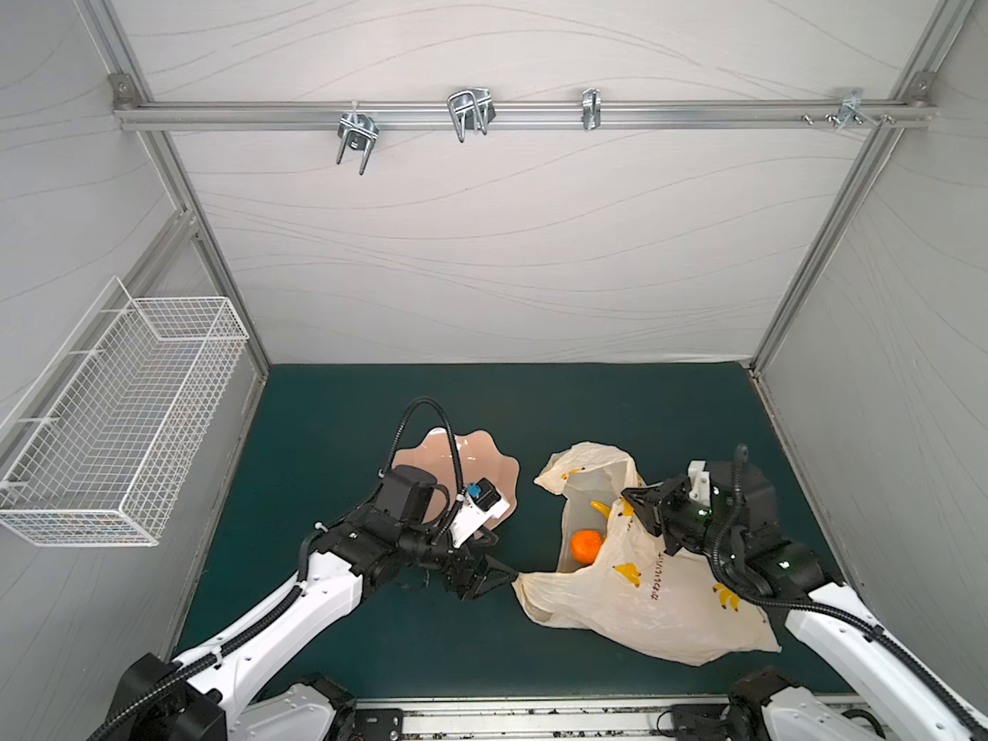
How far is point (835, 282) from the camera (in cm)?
102.8
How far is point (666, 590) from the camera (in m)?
0.724
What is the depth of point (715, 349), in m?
1.261
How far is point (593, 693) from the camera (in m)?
0.791
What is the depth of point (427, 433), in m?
1.036
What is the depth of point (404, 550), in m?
0.634
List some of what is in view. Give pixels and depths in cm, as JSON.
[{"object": "cream banana-print plastic bag", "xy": [619, 578], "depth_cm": 73.3}]
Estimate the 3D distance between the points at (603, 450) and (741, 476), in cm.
26.9
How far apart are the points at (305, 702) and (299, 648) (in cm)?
16.0
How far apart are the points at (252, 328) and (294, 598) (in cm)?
84.1
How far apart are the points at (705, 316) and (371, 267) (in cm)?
74.0
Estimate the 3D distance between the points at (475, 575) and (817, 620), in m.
0.383
